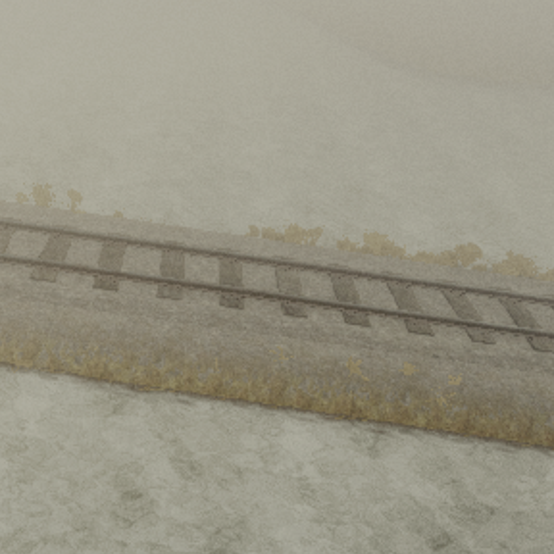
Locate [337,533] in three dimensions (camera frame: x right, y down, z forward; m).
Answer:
(0.88, 4.15, 10.79)

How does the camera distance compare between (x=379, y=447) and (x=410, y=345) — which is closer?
(x=379, y=447)

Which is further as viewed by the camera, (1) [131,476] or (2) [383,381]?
(2) [383,381]

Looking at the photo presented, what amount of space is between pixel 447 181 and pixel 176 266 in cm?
1508

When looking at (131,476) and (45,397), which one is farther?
(45,397)

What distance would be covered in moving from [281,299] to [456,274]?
5.88m

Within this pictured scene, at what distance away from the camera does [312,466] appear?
11833 millimetres

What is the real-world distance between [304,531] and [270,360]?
340 cm

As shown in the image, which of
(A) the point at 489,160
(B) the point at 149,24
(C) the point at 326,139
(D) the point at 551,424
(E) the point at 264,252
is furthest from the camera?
(B) the point at 149,24

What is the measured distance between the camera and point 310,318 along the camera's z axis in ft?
46.5

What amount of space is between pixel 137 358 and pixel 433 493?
5920mm

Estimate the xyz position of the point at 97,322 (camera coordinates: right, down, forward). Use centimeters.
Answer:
(-378, 93, 1251)

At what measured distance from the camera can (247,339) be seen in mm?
13255

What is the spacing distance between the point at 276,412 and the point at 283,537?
103 inches

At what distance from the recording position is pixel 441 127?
32.6 m

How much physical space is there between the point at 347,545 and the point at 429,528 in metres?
1.60

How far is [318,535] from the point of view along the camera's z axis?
34.9 feet

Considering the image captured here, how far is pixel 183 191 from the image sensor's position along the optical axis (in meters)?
20.3

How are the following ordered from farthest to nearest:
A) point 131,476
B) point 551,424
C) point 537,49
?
point 537,49
point 551,424
point 131,476

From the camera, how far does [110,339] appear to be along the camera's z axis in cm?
1223
